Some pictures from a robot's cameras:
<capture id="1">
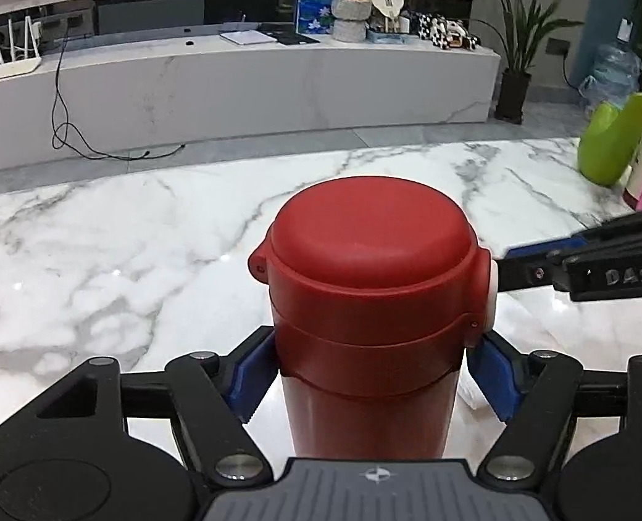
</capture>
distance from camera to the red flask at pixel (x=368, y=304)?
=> It's 10.0cm away.
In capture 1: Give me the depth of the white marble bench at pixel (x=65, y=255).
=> Close to 36.9cm.
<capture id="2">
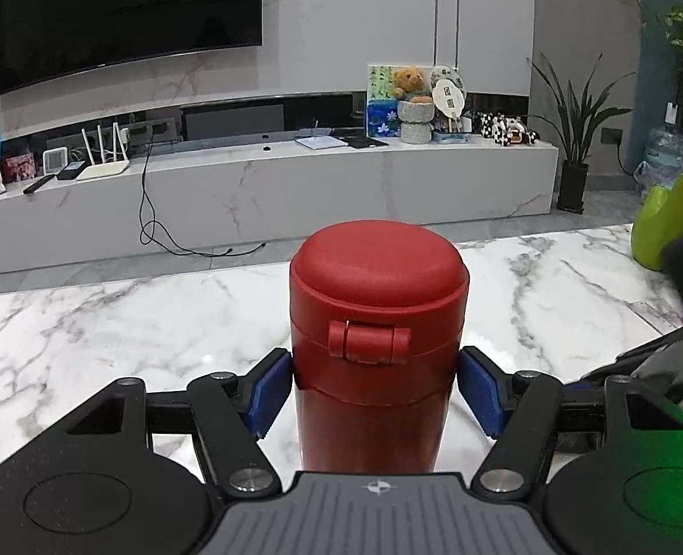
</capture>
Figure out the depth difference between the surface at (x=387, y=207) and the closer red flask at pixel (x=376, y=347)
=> Roughly 143.0cm farther from the camera.
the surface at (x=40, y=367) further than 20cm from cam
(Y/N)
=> Y
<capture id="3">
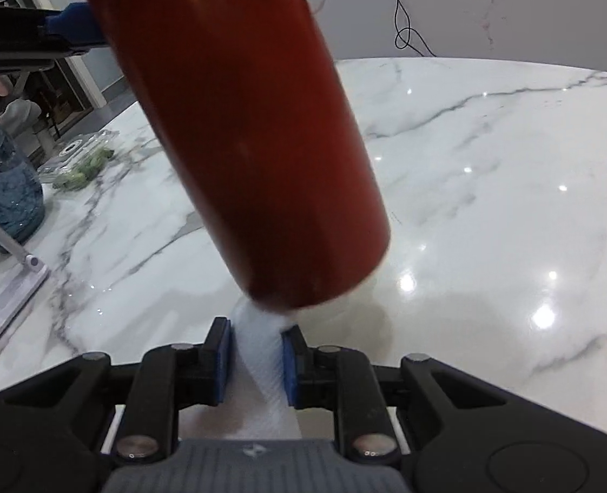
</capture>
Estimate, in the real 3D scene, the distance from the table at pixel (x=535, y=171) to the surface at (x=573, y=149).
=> Estimated: 4.5cm.
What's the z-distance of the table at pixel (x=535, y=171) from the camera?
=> I'd estimate 24.6cm.
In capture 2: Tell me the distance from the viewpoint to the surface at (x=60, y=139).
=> 138.1cm.
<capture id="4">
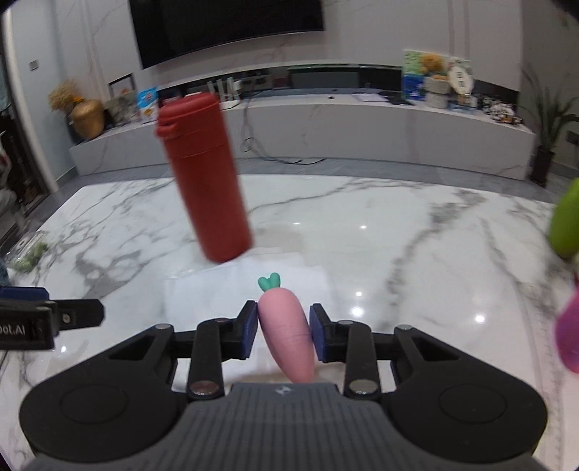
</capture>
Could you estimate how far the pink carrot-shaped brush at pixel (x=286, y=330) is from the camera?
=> 12.7cm, roughly.
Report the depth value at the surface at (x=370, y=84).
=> Roughly 128.9cm.
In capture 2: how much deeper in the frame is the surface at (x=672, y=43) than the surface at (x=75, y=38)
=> 36.3cm more distance.
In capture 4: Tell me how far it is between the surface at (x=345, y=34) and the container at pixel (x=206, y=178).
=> Close to 141.7cm.
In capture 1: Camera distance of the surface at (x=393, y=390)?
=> The camera is 11.4cm from the surface at (x=393, y=390).
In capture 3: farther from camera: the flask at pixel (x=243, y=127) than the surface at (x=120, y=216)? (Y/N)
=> N
